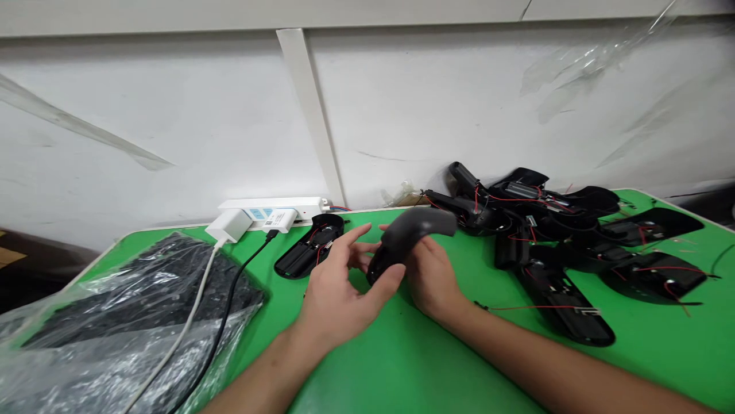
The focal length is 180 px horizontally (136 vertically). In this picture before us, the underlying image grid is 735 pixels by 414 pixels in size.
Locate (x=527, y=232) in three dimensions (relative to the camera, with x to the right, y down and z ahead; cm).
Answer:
(23.8, 5.2, 27.6)

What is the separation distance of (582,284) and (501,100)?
0.377 m

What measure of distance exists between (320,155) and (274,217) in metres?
0.157

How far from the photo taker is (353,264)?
0.238 meters

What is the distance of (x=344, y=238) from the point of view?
0.192 metres

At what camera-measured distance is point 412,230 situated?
0.181 metres

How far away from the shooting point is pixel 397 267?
0.179m

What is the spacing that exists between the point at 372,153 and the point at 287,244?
0.852ft

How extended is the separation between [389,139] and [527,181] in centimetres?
32.4

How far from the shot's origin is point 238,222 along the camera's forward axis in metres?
0.323

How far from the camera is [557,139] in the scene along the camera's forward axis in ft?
1.109

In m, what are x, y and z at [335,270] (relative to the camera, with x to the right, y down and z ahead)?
(-0.034, 0.081, 0.173)

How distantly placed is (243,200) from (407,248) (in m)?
0.334

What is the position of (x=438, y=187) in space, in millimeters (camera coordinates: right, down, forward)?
(147, -57, 402)

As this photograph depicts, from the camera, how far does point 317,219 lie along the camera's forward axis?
31.1cm

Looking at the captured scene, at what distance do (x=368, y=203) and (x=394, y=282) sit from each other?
27.2cm

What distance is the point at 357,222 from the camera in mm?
358

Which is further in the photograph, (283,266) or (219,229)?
(219,229)

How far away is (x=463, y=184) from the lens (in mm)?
325
